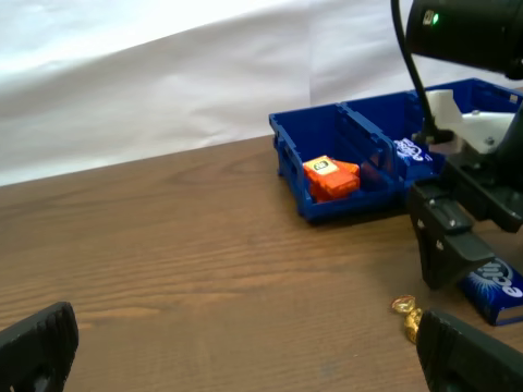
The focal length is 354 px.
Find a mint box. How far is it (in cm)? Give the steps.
Position in the image: (500, 291)
Edges: (482, 317), (521, 276)
Size in pixels = √((521 − 482)² + (317 − 276)²) = 57 px
True size ≈ 4.4 cm
Distance = focal length × true size / size in pixels = 354 × 4.4 / 57 = 27.3 cm
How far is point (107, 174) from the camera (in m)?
0.59
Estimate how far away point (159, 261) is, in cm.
38.3
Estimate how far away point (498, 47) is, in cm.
18.3
